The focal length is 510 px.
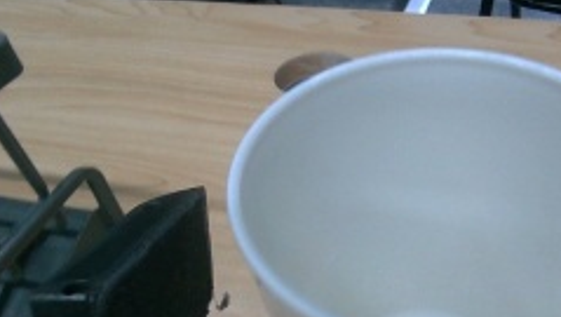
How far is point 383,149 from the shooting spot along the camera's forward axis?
106 mm

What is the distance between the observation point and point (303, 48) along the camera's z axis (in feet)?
1.09

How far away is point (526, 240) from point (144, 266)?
0.09 m

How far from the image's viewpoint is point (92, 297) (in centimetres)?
6.4

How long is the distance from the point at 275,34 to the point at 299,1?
1573 millimetres

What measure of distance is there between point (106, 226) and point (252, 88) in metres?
0.14

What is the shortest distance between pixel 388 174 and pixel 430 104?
0.062 ft

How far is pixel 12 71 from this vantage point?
0.14m

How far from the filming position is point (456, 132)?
115 mm

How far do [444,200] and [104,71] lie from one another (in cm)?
27.4

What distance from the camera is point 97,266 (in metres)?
0.07

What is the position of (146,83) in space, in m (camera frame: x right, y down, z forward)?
(-0.078, -0.044, 0.327)

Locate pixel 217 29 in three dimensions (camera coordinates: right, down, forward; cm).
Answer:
(-4.1, -8.8, 37.0)

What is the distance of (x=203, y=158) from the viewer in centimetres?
26.1

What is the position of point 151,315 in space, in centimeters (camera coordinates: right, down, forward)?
(-1.8, 2.3, 7.5)

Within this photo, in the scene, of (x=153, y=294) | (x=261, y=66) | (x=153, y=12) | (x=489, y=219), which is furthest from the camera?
(x=153, y=12)

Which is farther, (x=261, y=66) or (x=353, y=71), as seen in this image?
(x=261, y=66)

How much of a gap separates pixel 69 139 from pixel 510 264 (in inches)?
9.59

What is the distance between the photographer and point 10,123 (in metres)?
0.31

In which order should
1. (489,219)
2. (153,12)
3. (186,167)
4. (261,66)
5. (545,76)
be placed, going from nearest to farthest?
(545,76), (489,219), (186,167), (261,66), (153,12)

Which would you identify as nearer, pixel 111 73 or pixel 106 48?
pixel 111 73

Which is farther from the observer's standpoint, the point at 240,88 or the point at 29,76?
the point at 29,76

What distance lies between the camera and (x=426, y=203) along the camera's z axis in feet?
0.40
